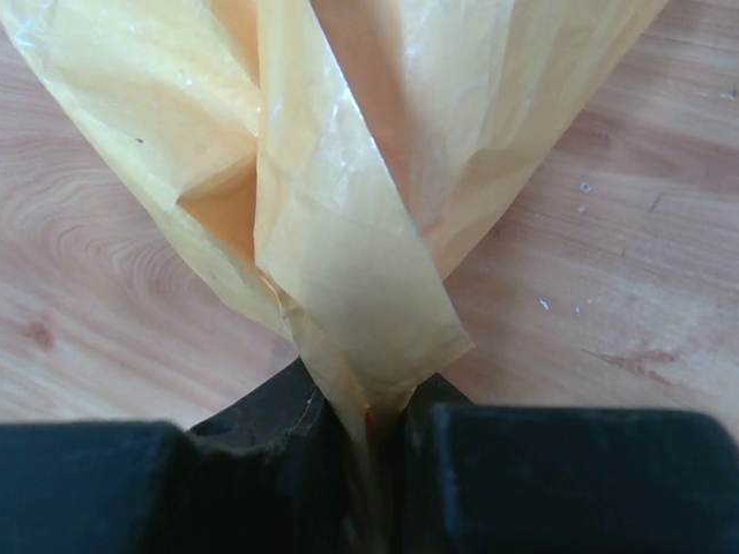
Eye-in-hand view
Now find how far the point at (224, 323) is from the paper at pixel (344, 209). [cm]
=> ~14.8 centimetres
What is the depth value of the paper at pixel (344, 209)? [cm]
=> ~7.3 centimetres
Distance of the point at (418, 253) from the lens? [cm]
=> ~7.4 centimetres
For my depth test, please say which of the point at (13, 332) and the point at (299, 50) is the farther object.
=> the point at (13, 332)
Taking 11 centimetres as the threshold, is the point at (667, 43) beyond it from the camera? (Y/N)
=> Y
